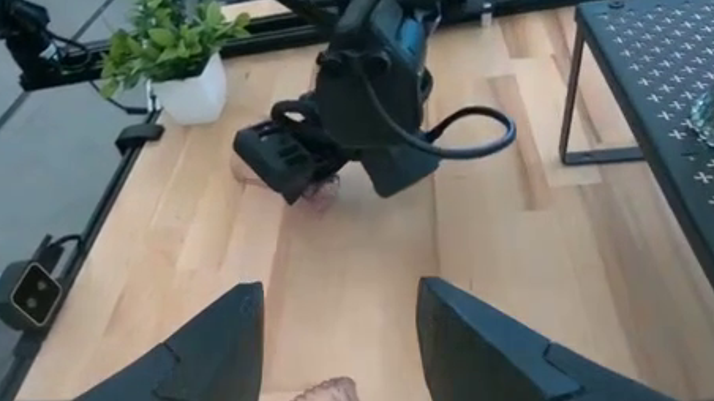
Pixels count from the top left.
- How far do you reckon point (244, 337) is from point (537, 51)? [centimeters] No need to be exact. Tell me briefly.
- 60 centimeters or so.
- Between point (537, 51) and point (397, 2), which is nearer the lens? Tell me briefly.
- I'd say point (397, 2).
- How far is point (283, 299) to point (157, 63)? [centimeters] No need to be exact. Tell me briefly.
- Approximately 29 centimeters.
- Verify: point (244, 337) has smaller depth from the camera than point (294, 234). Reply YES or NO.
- YES
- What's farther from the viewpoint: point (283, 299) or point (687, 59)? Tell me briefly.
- I think point (283, 299).
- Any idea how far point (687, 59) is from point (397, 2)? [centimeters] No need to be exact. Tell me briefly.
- About 17 centimeters apart.
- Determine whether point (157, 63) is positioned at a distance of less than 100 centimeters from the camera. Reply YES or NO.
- YES
